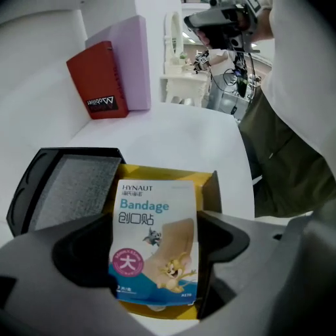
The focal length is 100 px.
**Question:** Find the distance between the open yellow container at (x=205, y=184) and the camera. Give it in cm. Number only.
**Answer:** 16.7

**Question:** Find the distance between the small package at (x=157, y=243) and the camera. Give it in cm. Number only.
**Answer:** 7.9

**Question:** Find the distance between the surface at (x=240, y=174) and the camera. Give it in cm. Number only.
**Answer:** 19.7

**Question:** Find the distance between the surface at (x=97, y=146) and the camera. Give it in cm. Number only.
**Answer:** 23.1

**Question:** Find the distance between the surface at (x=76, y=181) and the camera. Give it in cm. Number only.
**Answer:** 11.0

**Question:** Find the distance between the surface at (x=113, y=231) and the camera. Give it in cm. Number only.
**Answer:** 8.0

